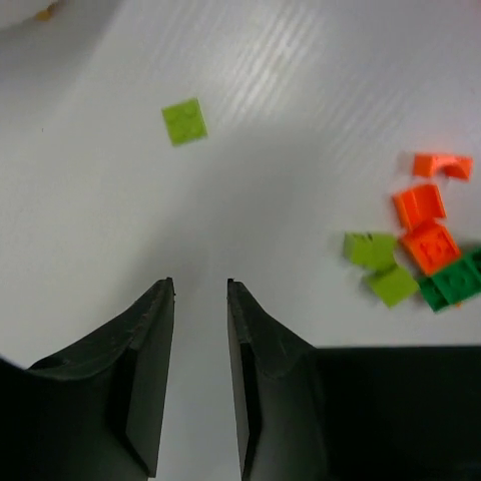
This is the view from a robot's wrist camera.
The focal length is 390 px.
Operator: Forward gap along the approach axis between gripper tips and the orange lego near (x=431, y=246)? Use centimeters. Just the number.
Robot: 2.0
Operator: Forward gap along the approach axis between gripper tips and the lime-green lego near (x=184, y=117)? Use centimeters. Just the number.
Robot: 6.7
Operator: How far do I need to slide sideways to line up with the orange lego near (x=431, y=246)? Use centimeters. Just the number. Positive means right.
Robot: 9.6
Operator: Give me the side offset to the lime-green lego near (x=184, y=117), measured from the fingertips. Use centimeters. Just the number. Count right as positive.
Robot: -0.6
